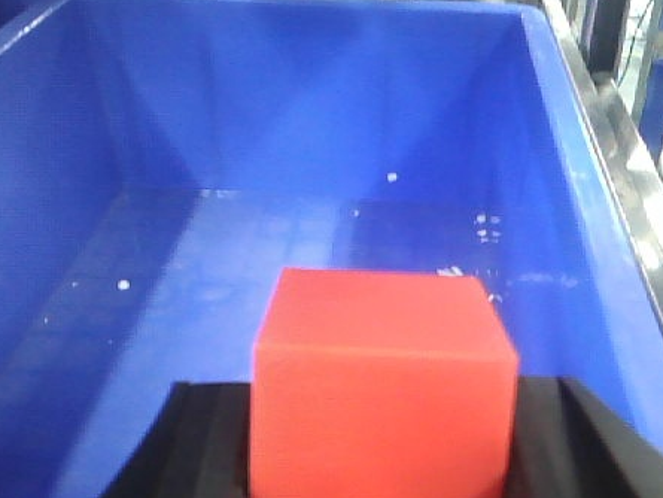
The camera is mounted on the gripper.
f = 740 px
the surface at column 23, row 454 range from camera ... 41.8 centimeters
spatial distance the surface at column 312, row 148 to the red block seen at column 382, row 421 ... 50.7 centimeters
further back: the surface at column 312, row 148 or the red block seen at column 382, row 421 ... the surface at column 312, row 148
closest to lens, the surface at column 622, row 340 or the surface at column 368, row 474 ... the surface at column 368, row 474
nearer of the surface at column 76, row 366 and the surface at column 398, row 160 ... the surface at column 76, row 366
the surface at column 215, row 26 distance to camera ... 54.7 centimeters
